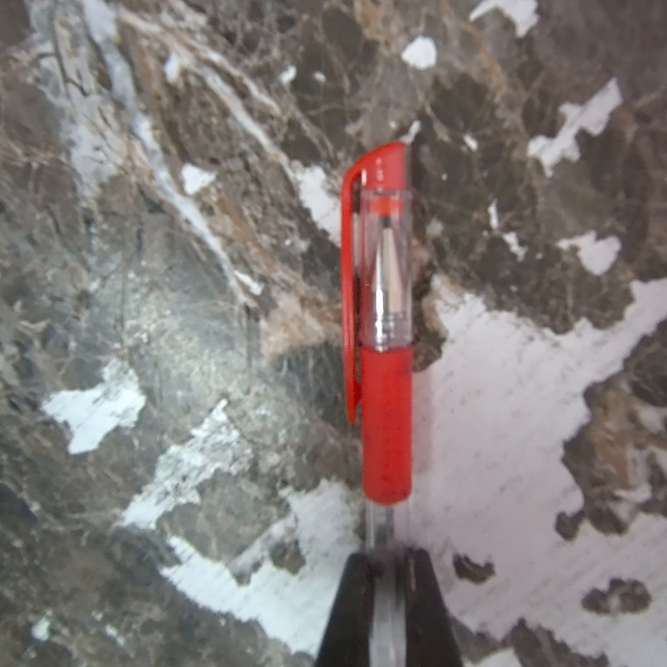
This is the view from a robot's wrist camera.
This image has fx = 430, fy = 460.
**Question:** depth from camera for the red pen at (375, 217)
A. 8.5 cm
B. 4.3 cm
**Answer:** A

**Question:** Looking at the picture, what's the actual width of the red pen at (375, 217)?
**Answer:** 1.4 cm

